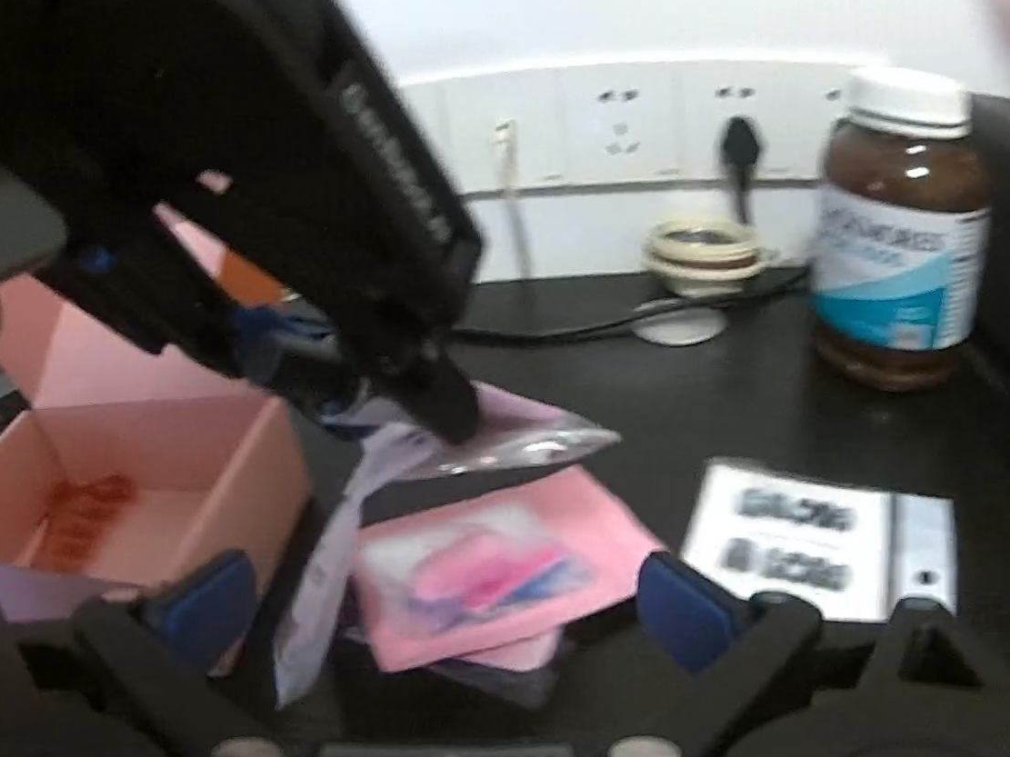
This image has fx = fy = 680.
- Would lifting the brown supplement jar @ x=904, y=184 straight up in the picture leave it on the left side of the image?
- no
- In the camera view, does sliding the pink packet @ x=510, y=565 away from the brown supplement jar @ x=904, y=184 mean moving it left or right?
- left
